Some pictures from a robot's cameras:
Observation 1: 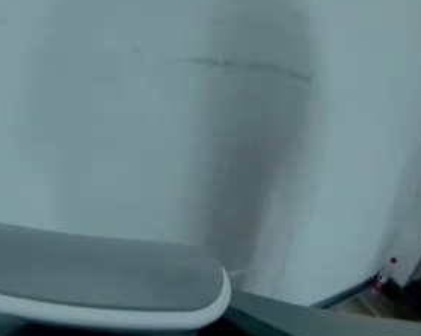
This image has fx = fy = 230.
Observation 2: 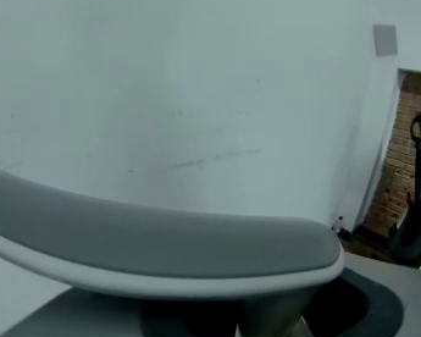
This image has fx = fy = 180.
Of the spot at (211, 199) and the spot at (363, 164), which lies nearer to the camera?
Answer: spot at (211, 199)
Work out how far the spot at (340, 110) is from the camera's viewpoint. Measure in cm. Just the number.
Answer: 71.0
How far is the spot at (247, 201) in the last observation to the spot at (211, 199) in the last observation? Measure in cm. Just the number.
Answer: 13.5
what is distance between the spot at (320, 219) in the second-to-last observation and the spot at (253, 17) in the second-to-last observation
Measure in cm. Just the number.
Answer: 53.7
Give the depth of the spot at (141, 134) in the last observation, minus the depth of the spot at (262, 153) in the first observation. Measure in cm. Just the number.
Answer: -11.0
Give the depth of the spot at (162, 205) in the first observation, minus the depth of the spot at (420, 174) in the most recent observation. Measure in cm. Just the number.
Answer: -7.6
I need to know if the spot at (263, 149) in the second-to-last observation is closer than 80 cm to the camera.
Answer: yep
